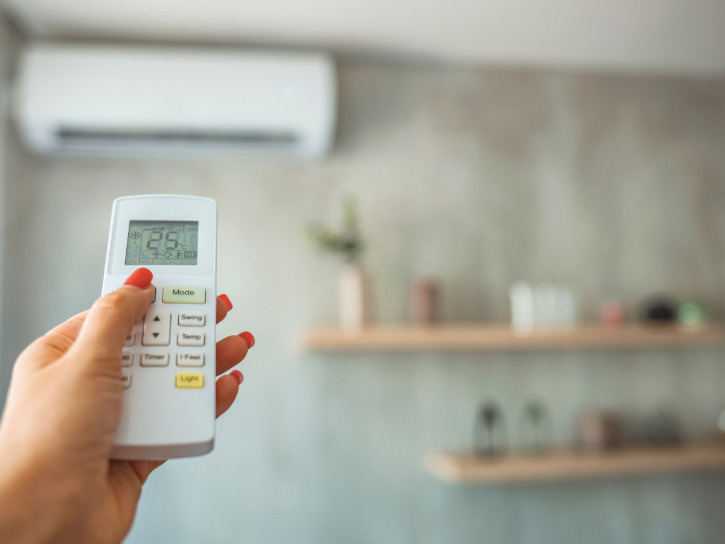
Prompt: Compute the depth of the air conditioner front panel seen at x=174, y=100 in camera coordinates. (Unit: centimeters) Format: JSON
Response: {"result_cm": 177.5}

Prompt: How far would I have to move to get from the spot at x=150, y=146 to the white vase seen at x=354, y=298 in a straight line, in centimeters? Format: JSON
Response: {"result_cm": 66.1}

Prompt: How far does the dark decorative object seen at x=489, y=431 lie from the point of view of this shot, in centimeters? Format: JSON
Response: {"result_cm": 193.1}

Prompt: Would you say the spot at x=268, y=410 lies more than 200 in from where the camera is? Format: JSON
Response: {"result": false}

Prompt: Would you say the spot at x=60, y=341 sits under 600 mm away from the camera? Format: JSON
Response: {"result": false}

